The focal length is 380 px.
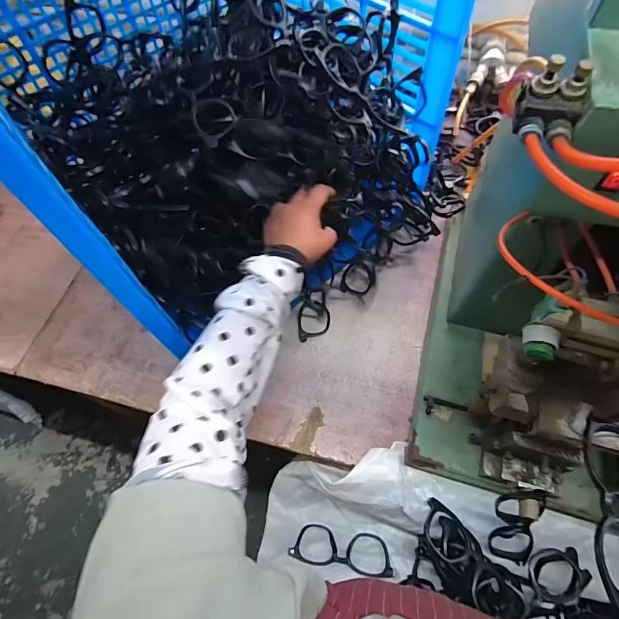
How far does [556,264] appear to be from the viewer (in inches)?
12.57

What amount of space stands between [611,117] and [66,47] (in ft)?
2.017

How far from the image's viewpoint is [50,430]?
1.230 metres

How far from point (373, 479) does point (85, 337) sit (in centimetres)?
46.6

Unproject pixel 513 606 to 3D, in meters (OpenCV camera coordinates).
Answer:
(0.221, 0.322, 0.411)

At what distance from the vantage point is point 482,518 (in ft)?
1.475

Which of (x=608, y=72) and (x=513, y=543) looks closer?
(x=608, y=72)

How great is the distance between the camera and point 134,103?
49.2cm

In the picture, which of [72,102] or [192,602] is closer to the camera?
[192,602]

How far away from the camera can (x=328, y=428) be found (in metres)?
0.503

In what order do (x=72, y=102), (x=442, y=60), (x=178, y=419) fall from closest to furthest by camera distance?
1. (x=178, y=419)
2. (x=442, y=60)
3. (x=72, y=102)

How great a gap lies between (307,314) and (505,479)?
0.323m

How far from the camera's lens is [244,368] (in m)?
0.369

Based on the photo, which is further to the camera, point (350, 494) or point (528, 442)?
point (350, 494)

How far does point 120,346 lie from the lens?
56.7 centimetres

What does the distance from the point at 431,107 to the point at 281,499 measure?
0.594 m

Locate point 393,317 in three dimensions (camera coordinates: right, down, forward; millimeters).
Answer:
(130, 12, 585)

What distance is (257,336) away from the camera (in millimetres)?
388

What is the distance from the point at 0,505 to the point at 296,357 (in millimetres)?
1199

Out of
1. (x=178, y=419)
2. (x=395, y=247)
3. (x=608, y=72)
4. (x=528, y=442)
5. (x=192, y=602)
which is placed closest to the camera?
(x=192, y=602)

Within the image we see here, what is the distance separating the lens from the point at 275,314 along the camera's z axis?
408 mm

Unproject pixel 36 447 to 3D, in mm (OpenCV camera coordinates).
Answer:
(-876, 443, 1218)

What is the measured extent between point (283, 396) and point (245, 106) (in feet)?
1.252
